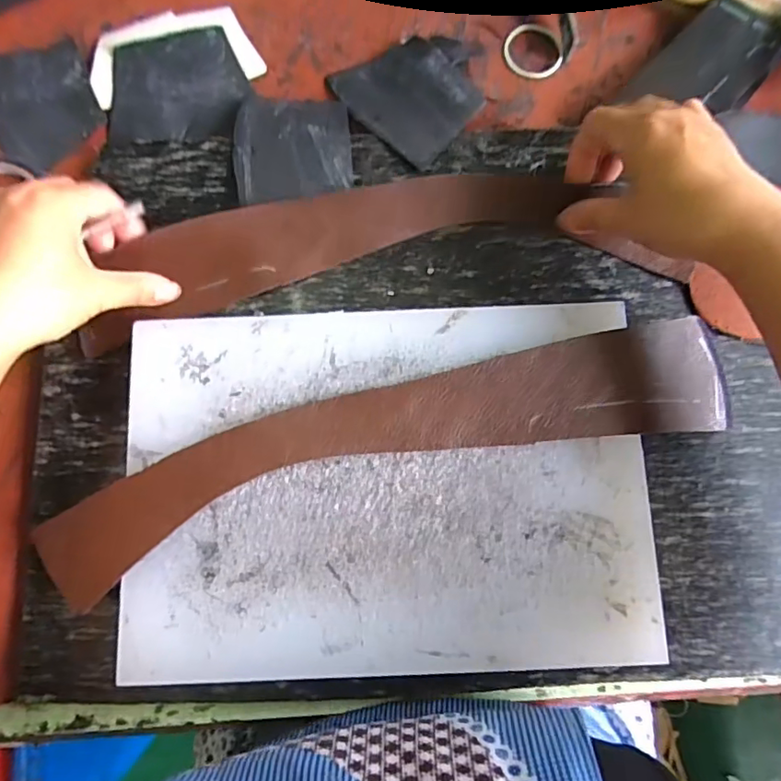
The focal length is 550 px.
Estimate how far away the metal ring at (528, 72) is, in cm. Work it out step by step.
Edges: (501, 51), (563, 51)
True span ≈ 4.6 cm
Span in pixels = 563 - 501 = 62 px
Distance from the camera = focal length * true span / span in pixels = 550 * 4.6 / 62 = 40.8 cm
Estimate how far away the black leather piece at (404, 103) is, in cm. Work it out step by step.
Edges: (328, 75), (428, 168)
True span ≈ 9.7 cm
Span in pixels = sqrt((428 - 328)^2 + (168 - 75)^2) = 137 px
Distance from the camera = focal length * true span / span in pixels = 550 * 9.7 / 137 = 38.9 cm
